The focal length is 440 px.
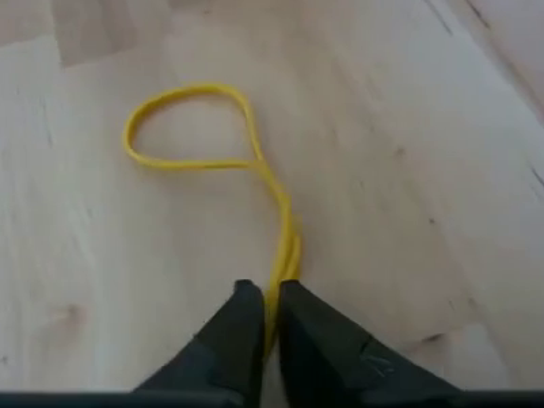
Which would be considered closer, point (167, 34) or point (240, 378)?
point (240, 378)

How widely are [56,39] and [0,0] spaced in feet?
0.101

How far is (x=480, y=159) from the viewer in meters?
0.125

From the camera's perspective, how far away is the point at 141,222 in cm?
11.6

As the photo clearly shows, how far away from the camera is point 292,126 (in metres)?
0.130

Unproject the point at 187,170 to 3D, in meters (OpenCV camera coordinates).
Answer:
(-0.024, -0.010, 0.123)

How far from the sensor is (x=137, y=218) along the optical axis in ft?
0.383

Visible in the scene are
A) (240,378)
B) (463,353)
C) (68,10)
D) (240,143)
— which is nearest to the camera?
(240,378)

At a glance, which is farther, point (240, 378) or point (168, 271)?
point (168, 271)

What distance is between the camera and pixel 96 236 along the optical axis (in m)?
0.114

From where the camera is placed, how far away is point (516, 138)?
5.02 inches

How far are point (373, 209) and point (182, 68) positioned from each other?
7.3 cm

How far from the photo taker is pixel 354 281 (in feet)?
0.361

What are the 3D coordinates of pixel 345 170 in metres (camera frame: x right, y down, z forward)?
(0.020, -0.009, 0.124)

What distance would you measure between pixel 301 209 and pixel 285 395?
4.7cm

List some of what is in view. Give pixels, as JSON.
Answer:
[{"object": "yellow rubber band", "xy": [187, 122]}]

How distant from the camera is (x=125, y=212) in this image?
0.117 m

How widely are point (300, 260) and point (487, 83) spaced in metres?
0.078
